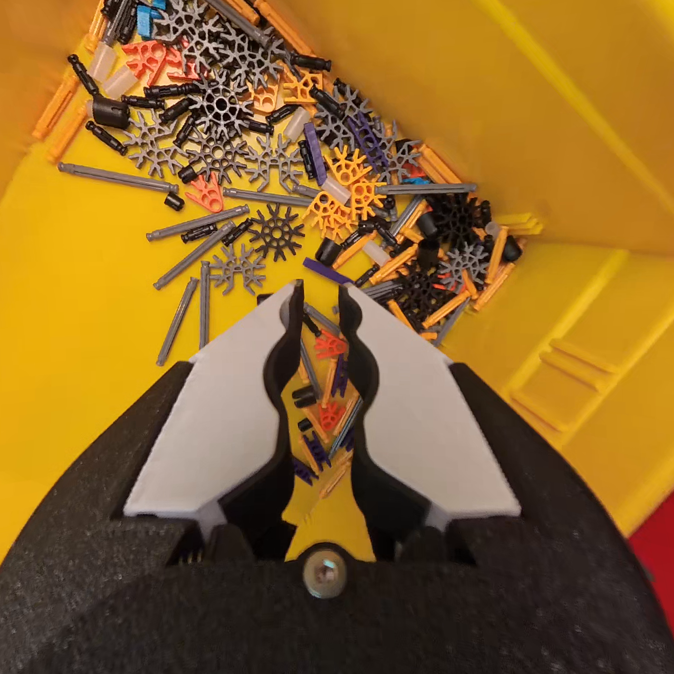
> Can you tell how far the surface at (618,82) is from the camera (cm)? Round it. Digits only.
8
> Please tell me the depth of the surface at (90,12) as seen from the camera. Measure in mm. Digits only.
121
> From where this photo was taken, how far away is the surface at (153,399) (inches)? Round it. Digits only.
3
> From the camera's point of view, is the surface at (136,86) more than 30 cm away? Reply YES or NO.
NO
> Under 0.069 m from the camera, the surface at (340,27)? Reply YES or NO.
NO
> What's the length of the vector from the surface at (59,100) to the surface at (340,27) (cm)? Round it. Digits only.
10
